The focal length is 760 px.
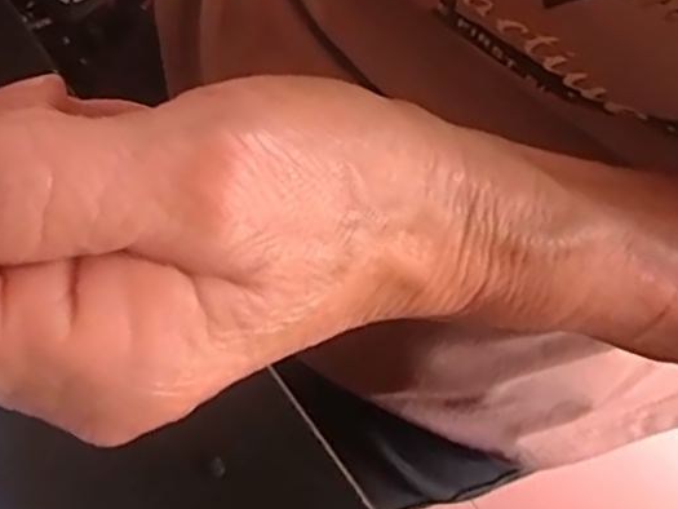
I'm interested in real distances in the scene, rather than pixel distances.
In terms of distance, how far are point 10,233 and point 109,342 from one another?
21 millimetres

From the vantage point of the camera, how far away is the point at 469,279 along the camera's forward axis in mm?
151

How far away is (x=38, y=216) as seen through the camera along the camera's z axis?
0.330 feet

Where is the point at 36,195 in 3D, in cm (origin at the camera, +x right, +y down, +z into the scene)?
(-4.2, -0.8, 10.0)

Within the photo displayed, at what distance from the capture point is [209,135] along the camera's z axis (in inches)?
4.19

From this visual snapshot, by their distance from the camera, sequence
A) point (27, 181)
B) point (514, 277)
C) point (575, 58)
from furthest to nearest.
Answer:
point (575, 58)
point (514, 277)
point (27, 181)

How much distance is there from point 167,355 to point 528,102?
13.6 cm

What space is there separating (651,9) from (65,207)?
12.1 cm

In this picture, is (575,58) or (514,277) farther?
(575,58)

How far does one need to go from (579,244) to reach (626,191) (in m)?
0.024

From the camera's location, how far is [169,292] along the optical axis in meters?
0.109

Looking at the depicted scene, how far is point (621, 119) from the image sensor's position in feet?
0.626

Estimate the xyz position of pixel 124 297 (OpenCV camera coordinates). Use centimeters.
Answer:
(-3.1, 0.6, 10.7)

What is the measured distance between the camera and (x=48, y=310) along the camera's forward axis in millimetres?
105

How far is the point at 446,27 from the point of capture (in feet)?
0.702

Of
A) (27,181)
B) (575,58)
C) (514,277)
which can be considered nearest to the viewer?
(27,181)

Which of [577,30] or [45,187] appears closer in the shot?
[45,187]

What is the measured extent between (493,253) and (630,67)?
59 millimetres

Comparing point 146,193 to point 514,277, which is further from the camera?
point 514,277

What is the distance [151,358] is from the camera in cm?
10.9

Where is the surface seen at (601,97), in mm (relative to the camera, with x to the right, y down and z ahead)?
(62, -38, 189)

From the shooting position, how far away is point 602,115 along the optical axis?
0.638ft
